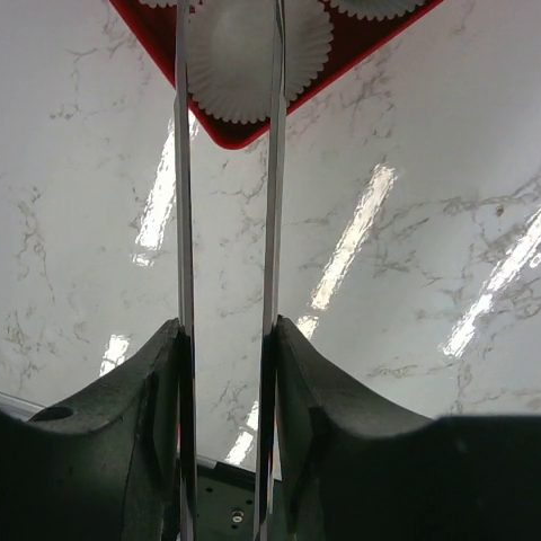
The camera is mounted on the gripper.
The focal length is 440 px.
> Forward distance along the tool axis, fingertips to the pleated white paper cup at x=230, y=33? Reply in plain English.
Looking down the gripper's axis, the fingertips are behind the pleated white paper cup at x=230, y=33 by 180 millimeters.
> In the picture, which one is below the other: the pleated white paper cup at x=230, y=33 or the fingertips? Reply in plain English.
In the picture, the fingertips are below the pleated white paper cup at x=230, y=33.
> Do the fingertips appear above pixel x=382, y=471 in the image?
Yes.
